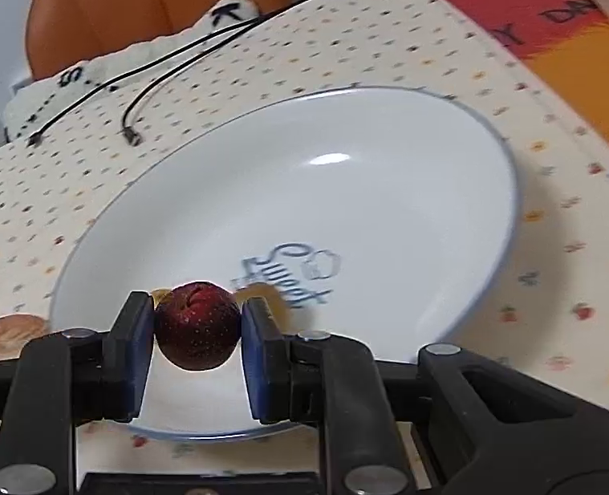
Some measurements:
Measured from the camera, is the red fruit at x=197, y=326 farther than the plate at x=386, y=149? no
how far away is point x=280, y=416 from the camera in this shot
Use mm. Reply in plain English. It's about 101 millimetres away.
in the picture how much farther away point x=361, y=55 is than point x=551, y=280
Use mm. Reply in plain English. Approximately 209 millimetres.
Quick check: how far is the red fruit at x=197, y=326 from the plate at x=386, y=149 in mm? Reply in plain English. 183 millimetres or so.
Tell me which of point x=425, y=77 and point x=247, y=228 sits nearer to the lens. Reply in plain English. It looks like point x=247, y=228 is nearer.
